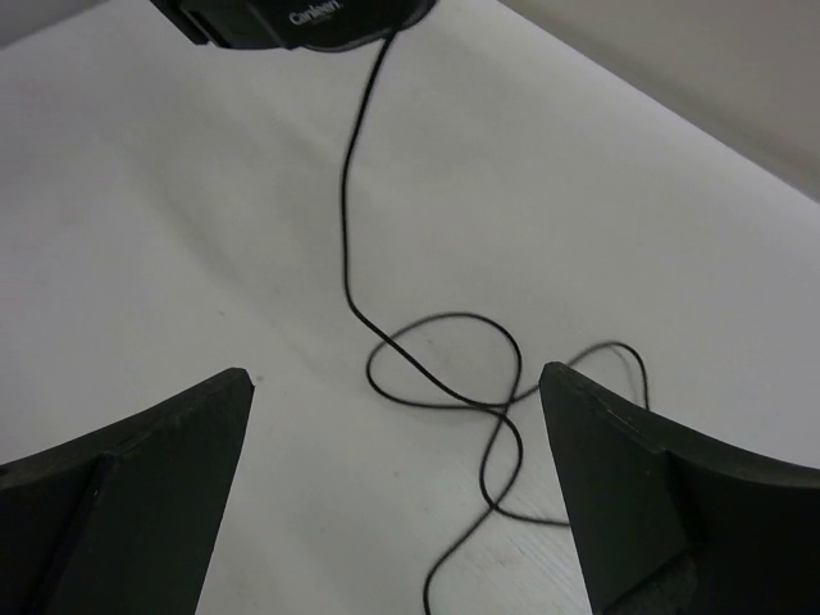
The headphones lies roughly 15 centimeters from the fingertips.
